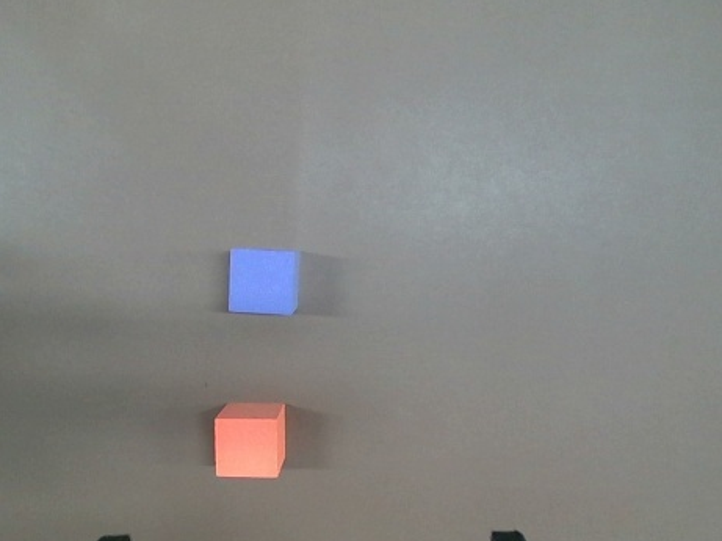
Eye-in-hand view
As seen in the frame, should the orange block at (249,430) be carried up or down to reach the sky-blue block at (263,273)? Up.
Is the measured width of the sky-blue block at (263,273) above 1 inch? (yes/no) Yes.
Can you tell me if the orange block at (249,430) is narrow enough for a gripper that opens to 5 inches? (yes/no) Yes.
